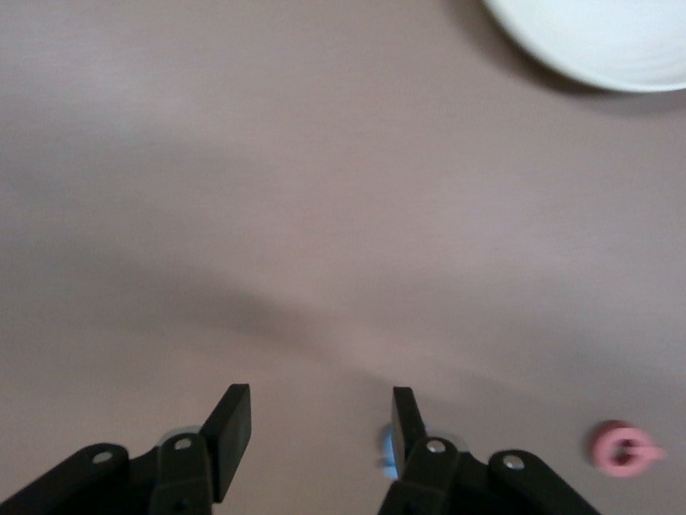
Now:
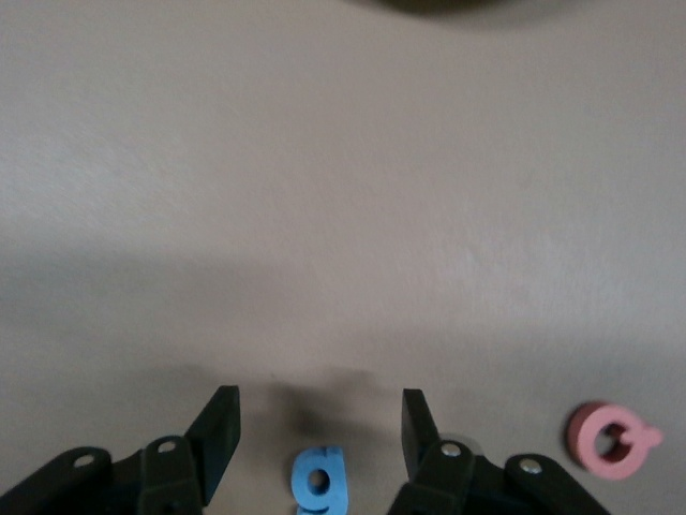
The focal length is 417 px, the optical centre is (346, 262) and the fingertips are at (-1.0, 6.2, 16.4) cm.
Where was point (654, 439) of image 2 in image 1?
[660, 454]
